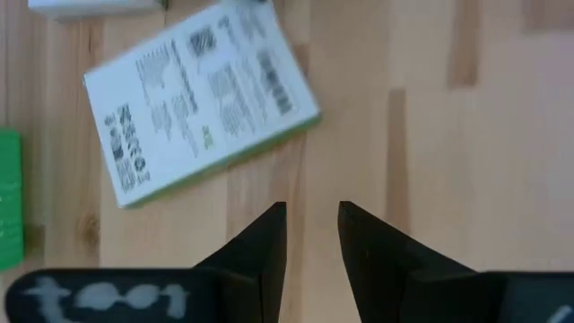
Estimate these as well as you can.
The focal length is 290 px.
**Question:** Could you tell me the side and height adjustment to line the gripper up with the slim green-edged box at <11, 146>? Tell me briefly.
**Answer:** 18.2 cm to the left and 0.5 cm up, roughly.

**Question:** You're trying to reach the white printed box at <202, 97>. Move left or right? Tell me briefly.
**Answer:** Easy: left.

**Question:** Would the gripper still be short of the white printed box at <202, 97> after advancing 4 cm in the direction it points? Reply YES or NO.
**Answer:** YES

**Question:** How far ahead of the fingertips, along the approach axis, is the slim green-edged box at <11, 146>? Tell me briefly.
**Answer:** 7.4 cm.

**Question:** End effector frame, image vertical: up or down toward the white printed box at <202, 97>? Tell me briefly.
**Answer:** Up.

